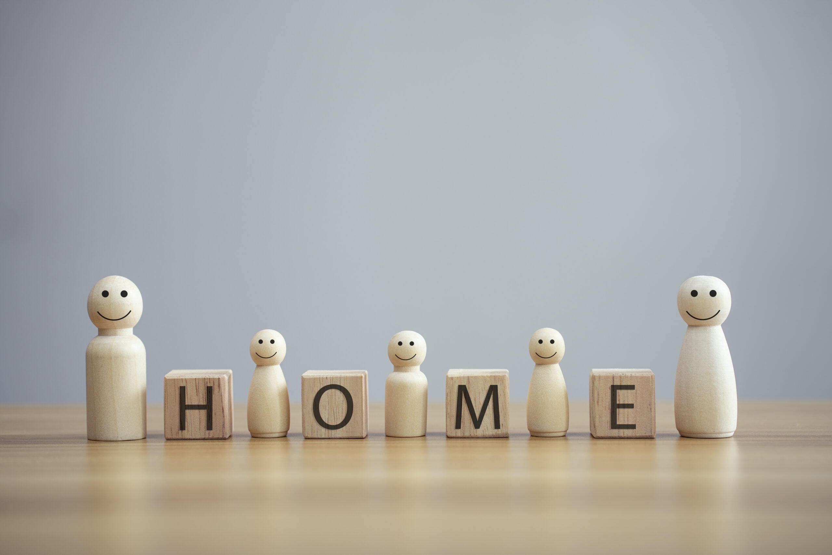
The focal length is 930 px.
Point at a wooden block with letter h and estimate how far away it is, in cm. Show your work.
Pixel: (199, 404)
Opposite edges: (181, 438), (215, 370)
Span in the image = √((215 - 181)² + (438 - 370)²) = 76 px
Actual span ≈ 3.5 cm
Distance from the camera = focal length × actual span / span in the image = 930 × 3.5 / 76 = 42.8 cm
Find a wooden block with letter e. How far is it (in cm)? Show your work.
Pixel: (621, 403)
Opposite edges: (609, 369), (635, 437)
Span in the image = √((635 - 609)² + (437 - 369)²) = 73 px
Actual span ≈ 3.3 cm
Distance from the camera = focal length × actual span / span in the image = 930 × 3.3 / 73 = 42.0 cm
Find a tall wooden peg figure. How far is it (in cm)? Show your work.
Pixel: (705, 362)
Opposite edges: (703, 275), (706, 437)
Span in the image = √((706 - 703)² + (437 - 275)²) = 162 px
Actual span ≈ 7.3 cm
Distance from the camera = focal length × actual span / span in the image = 930 × 7.3 / 162 = 41.9 cm
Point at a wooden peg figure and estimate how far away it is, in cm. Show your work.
Pixel: (115, 363)
Opposite edges: (115, 275), (116, 440)
Span in the image = √((116 - 115)² + (440 - 275)²) = 165 px
Actual span ≈ 7.6 cm
Distance from the camera = focal length × actual span / span in the image = 930 × 7.6 / 165 = 42.8 cm
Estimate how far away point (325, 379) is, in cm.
42.8
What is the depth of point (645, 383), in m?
0.42
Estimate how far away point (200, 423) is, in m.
0.43
